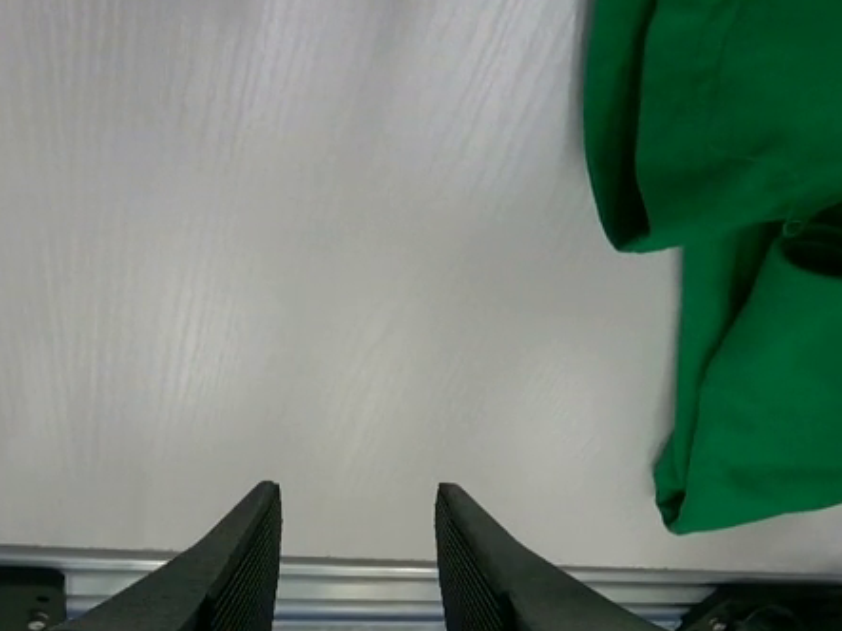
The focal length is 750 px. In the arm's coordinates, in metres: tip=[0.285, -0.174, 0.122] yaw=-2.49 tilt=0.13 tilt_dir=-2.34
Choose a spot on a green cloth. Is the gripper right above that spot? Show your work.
Green cloth: pixel (782, 99)
Spot straight below the gripper: (310, 190)
Offset right in the picture ~ 0.123 m
Offset up in the picture ~ 0.033 m
Picture right, in the arm's axes = (cos(yaw), sin(yaw)) = (cos(-2.49), sin(-2.49)) = (-0.795, -0.606)
Picture up, in the arm's axes = (-sin(yaw), cos(yaw)) = (0.606, -0.795)
Move = offset right * picture right + offset up * picture up = 0.123 * (-0.795, -0.606) + 0.033 * (0.606, -0.795) = (-0.078, -0.101) m
New position = tip + move = (0.285, -0.174) + (-0.078, -0.101) = (0.207, -0.275) m
Length of the move = sqrt((-0.078)**2 + (-0.101)**2) = 0.128 m
Lined up (within 0.02 m)? 0.128 >= 0.02, so no
